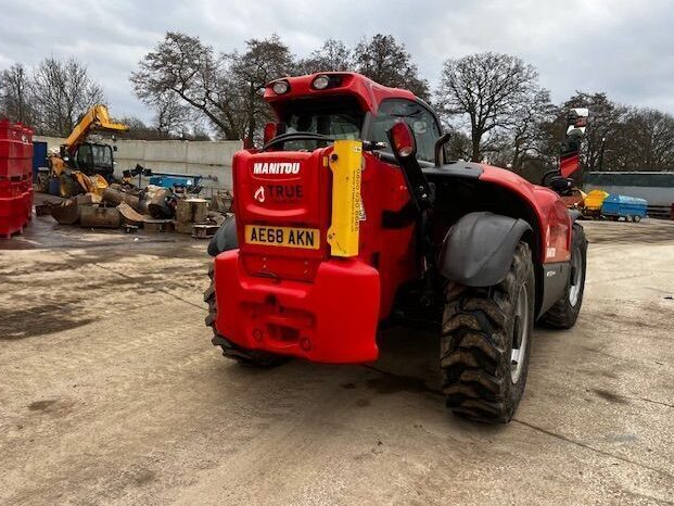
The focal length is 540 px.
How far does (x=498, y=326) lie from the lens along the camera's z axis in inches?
125

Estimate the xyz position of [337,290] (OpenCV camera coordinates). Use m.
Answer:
(0.00, 0.20, 2.88)

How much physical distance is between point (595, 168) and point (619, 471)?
52867mm

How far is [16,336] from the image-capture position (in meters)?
4.92

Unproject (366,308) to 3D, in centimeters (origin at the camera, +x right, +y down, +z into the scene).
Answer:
(16, 30, 292)

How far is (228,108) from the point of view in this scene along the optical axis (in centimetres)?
3446

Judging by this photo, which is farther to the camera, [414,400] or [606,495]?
[414,400]

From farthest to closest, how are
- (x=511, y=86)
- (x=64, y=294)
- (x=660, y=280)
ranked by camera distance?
(x=511, y=86) → (x=660, y=280) → (x=64, y=294)

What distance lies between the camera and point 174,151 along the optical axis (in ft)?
97.2

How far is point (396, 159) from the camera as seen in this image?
10.7 feet

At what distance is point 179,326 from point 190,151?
963 inches

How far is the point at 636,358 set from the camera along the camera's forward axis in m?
4.84

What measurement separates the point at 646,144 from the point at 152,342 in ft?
178

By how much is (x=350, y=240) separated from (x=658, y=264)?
11024 millimetres

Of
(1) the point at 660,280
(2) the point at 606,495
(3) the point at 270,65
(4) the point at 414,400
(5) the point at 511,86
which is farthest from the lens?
(5) the point at 511,86

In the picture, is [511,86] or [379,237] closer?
[379,237]

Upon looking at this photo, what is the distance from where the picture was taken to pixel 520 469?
2.87m

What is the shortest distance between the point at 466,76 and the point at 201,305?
37856 millimetres

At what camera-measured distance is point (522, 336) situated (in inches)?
150

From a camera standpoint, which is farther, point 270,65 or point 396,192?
point 270,65

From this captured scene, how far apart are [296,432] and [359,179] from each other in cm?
156

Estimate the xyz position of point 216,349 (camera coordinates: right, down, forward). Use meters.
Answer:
(-1.07, 0.85, 4.75)

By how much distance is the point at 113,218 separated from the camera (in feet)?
45.5
